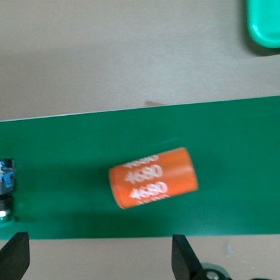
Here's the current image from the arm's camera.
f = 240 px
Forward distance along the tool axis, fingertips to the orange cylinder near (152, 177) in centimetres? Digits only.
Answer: 5.1
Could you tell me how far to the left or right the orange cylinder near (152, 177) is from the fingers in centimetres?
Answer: right: 4.1
